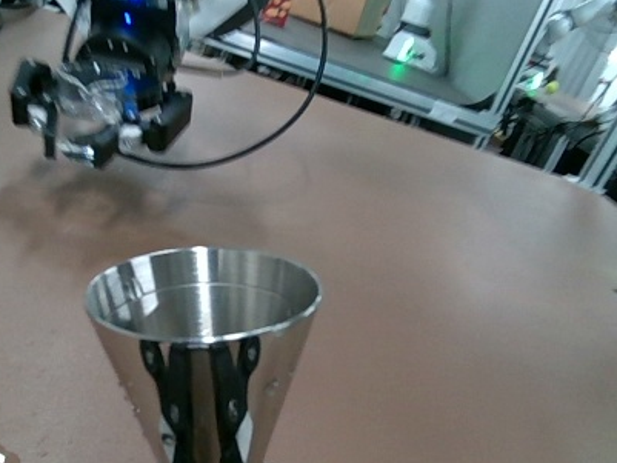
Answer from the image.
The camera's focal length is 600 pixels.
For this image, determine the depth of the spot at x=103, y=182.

0.527 m.

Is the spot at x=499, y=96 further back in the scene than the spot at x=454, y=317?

Yes.

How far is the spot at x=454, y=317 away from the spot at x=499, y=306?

0.077 m.

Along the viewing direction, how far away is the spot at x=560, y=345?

0.547 m.

